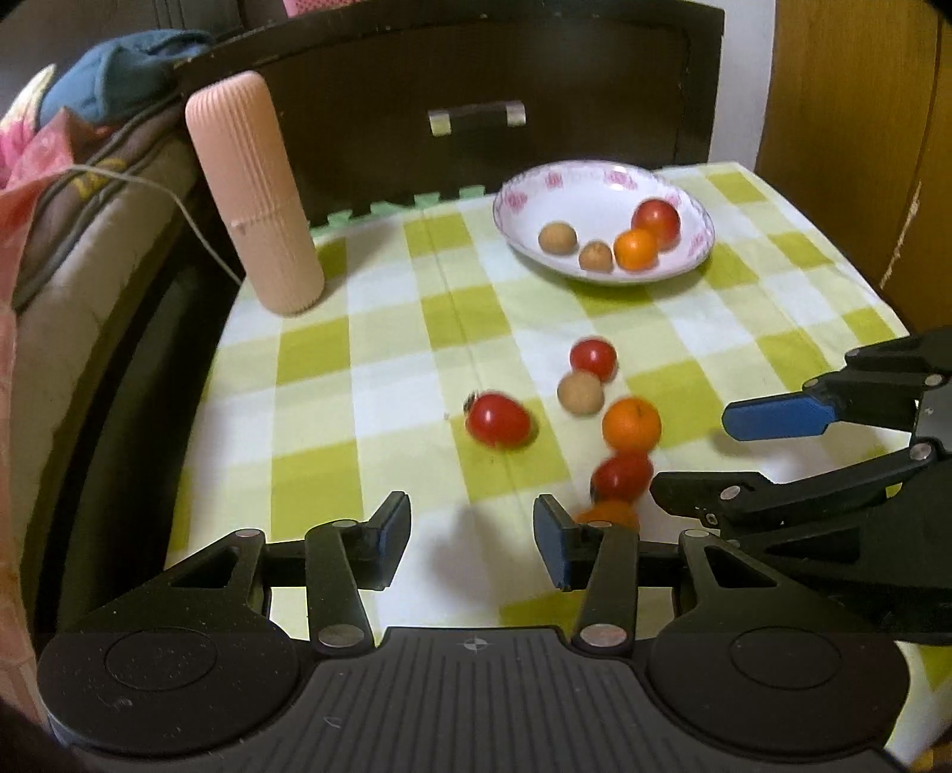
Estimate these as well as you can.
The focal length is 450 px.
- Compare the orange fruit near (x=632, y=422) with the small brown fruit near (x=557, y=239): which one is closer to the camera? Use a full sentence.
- Out of the orange fruit near (x=632, y=422) and the small brown fruit near (x=557, y=239), closest to the camera is the orange fruit.
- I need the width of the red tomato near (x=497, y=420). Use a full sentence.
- The physical width of the red tomato near (x=497, y=420) comes out to 35 millimeters.
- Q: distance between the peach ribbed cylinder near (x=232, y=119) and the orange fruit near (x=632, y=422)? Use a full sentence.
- Measured in 3D, the distance from the peach ribbed cylinder near (x=232, y=119) to the orange fruit near (x=632, y=422) is 292 millimeters.
